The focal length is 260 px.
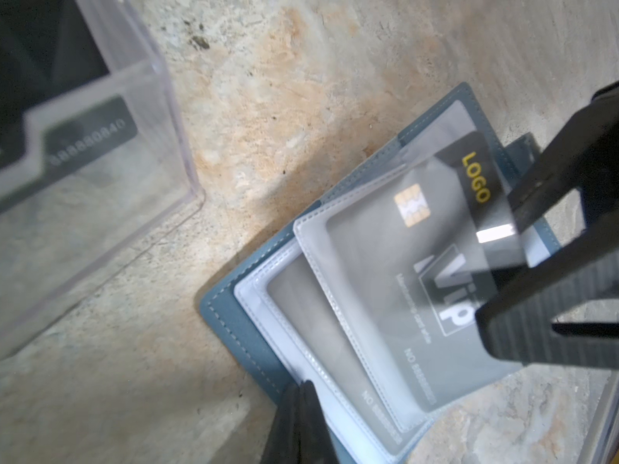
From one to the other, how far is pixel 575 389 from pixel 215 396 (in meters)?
0.273

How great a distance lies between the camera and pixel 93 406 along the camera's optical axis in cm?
6.9

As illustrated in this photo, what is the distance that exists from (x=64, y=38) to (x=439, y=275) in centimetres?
11.2

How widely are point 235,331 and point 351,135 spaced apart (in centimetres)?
9.7

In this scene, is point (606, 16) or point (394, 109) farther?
point (606, 16)

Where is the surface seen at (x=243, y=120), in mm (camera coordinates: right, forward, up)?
(-26, 103, 41)

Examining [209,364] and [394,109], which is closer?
[209,364]

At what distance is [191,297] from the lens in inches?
3.35

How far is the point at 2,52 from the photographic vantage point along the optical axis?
0.152 feet

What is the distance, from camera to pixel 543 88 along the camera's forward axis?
236 millimetres

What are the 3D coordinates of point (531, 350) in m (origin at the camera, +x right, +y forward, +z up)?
(0.058, 0.069, -0.029)

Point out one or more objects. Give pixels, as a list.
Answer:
- clear acrylic stand (165,120)

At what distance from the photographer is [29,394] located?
63 mm

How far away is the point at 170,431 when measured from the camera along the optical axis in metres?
0.077

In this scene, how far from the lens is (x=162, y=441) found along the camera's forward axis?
7.5cm

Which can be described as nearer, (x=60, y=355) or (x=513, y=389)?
(x=60, y=355)

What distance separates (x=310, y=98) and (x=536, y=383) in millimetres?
227

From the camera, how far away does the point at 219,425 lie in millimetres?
83
